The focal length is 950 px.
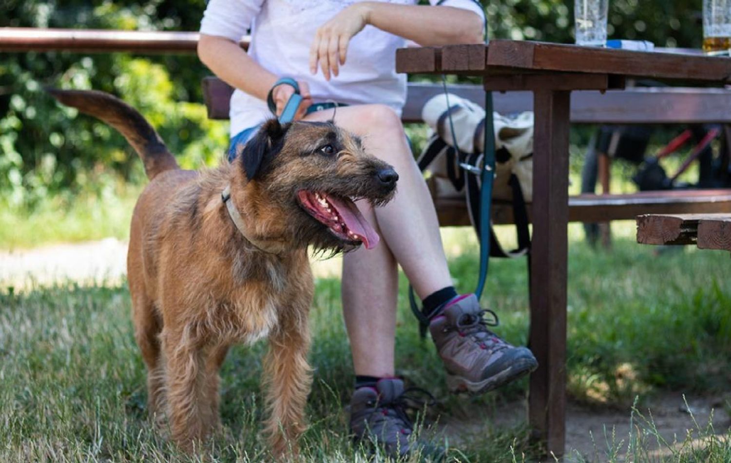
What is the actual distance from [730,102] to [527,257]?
1.76 meters

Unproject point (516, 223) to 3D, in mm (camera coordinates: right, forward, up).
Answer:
(644, 4062, 34)

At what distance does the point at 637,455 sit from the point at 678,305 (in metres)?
2.48

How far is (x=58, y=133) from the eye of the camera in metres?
9.85

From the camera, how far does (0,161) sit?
9.33 metres

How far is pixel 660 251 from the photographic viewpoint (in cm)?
751

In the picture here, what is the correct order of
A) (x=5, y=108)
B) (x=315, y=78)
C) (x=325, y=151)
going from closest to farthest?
(x=325, y=151) < (x=315, y=78) < (x=5, y=108)

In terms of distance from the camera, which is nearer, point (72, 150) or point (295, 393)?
point (295, 393)

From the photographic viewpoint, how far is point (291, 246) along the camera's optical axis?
9.80ft

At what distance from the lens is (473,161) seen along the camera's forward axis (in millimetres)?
3926

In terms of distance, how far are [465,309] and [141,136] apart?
1.62m

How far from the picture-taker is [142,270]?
11.8 feet

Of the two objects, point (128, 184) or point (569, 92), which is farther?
point (128, 184)

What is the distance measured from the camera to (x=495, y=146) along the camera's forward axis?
154 inches

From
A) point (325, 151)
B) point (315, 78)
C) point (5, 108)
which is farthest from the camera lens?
point (5, 108)

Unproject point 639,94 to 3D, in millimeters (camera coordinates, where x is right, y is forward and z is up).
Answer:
(1467, 5105, 734)

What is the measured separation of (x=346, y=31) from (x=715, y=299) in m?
2.64

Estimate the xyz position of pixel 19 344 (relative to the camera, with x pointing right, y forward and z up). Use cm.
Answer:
(-150, 413, -49)

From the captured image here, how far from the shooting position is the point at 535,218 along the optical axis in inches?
135

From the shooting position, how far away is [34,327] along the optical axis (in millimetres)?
4363

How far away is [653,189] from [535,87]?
4632 mm

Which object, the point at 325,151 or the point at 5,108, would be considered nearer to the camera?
the point at 325,151

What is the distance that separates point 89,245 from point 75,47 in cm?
332
